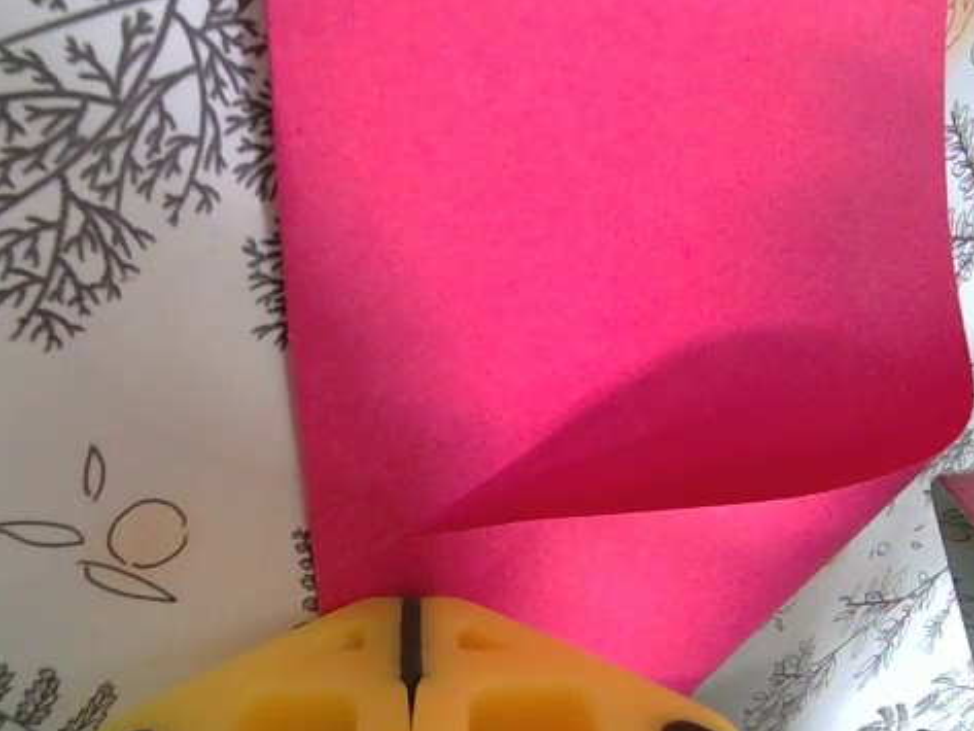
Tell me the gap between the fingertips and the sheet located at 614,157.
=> approximately 0.059 m
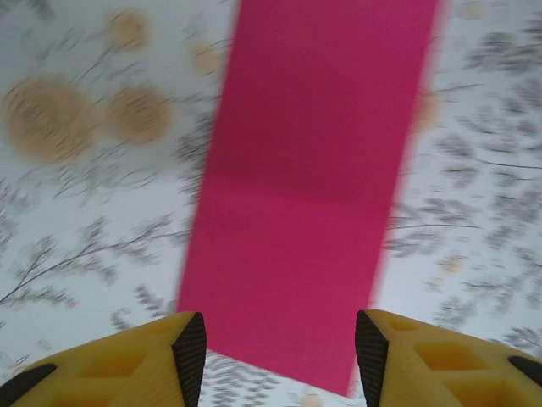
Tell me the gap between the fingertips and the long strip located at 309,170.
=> approximately 0.095 m
